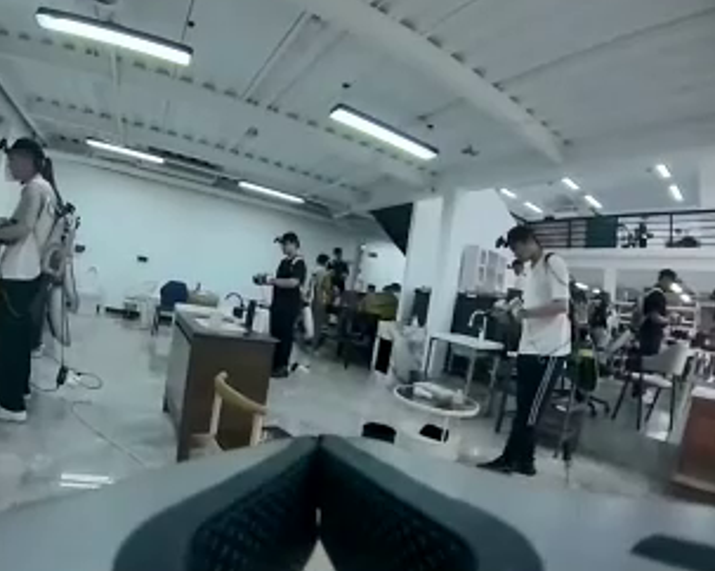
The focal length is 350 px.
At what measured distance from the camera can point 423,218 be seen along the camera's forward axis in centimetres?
511.7

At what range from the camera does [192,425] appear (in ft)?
5.617

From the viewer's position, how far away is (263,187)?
4718 millimetres

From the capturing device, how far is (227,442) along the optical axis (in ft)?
4.242

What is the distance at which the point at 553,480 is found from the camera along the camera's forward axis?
230.0 centimetres

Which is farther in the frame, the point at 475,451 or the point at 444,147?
the point at 444,147

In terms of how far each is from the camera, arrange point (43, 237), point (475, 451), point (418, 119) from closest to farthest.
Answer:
point (43, 237) < point (475, 451) < point (418, 119)

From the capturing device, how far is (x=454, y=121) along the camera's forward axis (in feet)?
10.764

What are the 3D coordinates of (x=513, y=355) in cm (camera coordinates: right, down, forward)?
(149.6, 67.3, 330.1)

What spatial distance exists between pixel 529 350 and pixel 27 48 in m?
5.031

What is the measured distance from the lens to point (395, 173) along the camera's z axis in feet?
14.742

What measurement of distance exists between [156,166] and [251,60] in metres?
2.645

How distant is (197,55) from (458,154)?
3.019 meters

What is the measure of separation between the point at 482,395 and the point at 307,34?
4.072 metres

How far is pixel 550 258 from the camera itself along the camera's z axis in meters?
2.346

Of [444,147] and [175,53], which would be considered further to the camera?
[444,147]

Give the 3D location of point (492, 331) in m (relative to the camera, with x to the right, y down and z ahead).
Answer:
(1.622, 0.561, 4.201)

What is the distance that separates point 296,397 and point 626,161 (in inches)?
151.55

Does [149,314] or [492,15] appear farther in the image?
[149,314]

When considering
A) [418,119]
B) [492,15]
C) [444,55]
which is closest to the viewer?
[492,15]

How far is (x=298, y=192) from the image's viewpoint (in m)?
4.826

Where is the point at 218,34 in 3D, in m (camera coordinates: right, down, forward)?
(-1.052, -1.971, 2.255)

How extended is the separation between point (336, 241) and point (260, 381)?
336.3 centimetres
